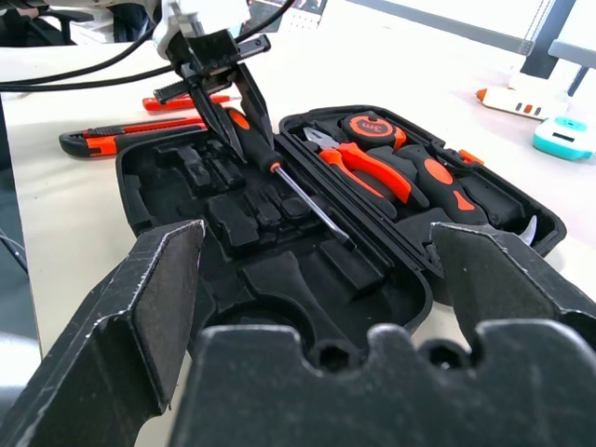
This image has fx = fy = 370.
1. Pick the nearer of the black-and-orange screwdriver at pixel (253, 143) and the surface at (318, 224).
The surface at (318, 224) is in front.
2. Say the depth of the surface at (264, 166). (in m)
0.305 m.
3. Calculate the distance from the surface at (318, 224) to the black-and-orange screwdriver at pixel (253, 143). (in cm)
It's about 9.6 cm.
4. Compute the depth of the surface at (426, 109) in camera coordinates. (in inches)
It's about 20.9 in away.
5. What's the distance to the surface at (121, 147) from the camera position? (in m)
Roughly 0.341 m.
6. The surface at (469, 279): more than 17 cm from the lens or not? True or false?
False.
